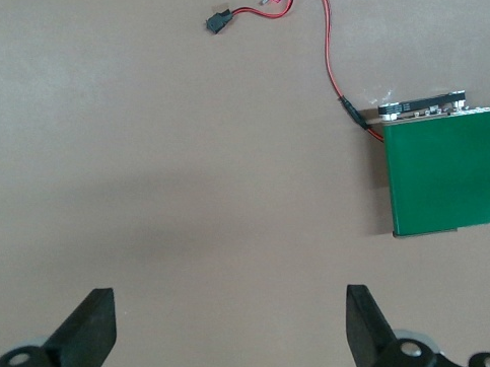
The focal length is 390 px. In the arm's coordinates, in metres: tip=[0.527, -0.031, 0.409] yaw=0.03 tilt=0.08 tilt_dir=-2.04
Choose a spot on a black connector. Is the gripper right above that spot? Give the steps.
Black connector: pixel (219, 20)
Where the gripper would land: (262, 144)
Offset right in the picture ~ -0.055 m
Offset up in the picture ~ 0.175 m
Picture right, in the arm's axes = (cos(yaw), sin(yaw)) = (cos(0.03), sin(0.03)) = (1.000, 0.030)
Picture up, in the arm's axes = (-sin(yaw), cos(yaw)) = (-0.030, 1.000)
Move = offset right * picture right + offset up * picture up = -0.055 * (1.000, 0.030) + 0.175 * (-0.030, 1.000) = (-0.060, 0.173) m
New position = tip + move = (0.527, -0.031) + (-0.060, 0.173) = (0.467, 0.142) m
Length of the move = sqrt((-0.060)**2 + 0.173**2) = 0.183 m
Lined up (within 0.02 m)? 0.183 >= 0.02, so no
